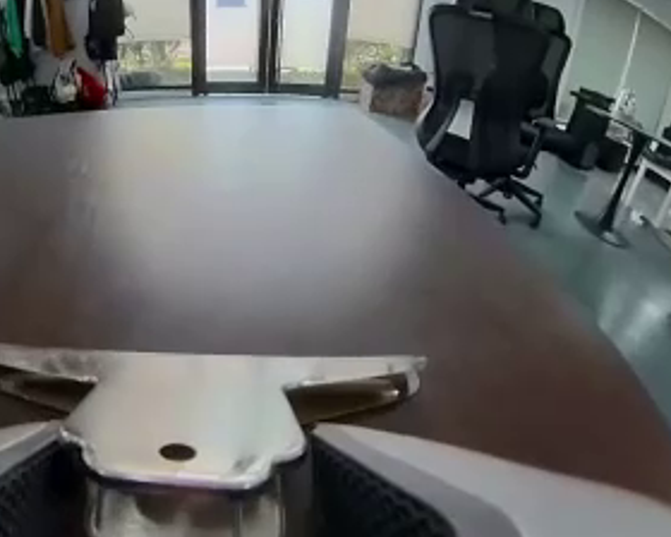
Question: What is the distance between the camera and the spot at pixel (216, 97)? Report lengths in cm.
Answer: 361.6 centimetres

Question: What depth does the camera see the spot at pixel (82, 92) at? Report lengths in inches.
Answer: 102.7 inches

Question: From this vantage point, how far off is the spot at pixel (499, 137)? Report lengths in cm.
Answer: 161.7 centimetres

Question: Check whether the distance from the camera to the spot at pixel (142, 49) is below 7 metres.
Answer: yes

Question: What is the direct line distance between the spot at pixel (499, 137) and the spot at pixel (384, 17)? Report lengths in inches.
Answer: 121.5 inches

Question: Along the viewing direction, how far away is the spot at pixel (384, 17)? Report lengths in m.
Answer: 3.771 metres

